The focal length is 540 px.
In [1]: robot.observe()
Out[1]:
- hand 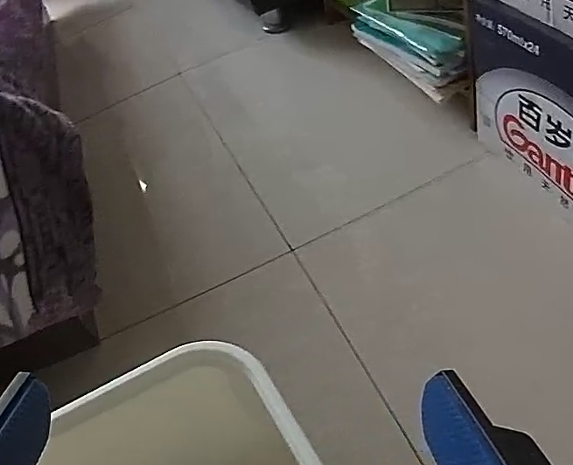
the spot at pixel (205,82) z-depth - 1.05 m
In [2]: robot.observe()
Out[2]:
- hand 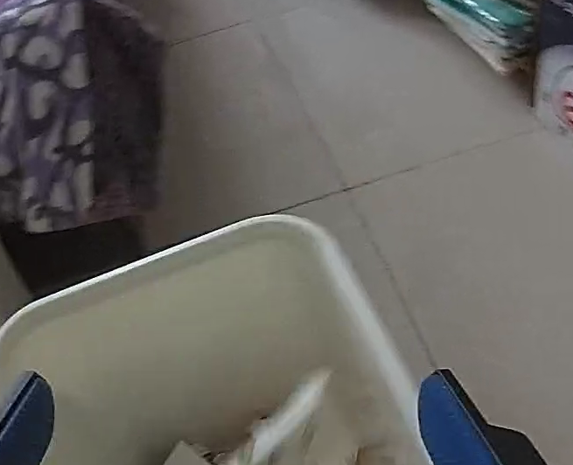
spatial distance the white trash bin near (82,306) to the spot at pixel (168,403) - 0.11 m
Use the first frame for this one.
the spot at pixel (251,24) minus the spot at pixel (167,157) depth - 0.29 m
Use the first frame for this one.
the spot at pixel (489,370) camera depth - 0.53 m
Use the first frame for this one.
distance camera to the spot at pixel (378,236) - 0.68 m
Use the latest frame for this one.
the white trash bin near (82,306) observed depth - 0.32 m
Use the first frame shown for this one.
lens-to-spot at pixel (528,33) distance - 0.53 m
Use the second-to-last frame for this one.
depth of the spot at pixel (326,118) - 0.88 m
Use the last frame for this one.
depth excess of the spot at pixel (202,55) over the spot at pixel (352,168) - 0.31 m
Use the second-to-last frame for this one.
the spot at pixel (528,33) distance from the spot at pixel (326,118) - 0.41 m
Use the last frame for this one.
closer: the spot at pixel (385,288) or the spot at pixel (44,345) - the spot at pixel (44,345)
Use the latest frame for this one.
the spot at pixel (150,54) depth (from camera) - 0.52 m
